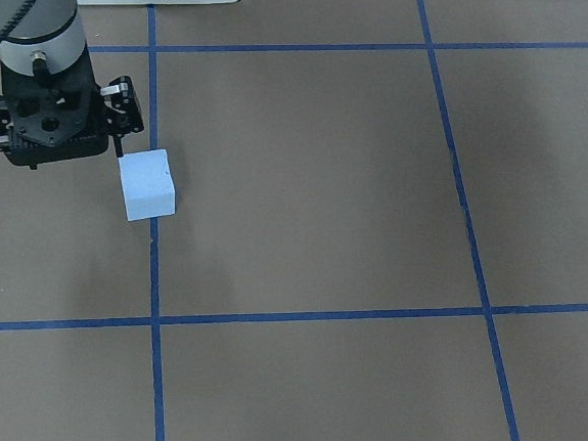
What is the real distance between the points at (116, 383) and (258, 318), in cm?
18.2
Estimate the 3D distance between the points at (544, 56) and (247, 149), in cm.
46.4
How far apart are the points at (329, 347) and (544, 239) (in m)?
0.319
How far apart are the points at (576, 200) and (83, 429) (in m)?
0.687
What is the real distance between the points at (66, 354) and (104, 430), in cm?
9.7
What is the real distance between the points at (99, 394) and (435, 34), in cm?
69.5
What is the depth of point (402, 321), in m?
0.848
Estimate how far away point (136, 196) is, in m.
0.850
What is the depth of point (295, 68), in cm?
100.3
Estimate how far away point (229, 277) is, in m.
0.858
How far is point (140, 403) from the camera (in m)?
0.794
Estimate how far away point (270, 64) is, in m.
1.000
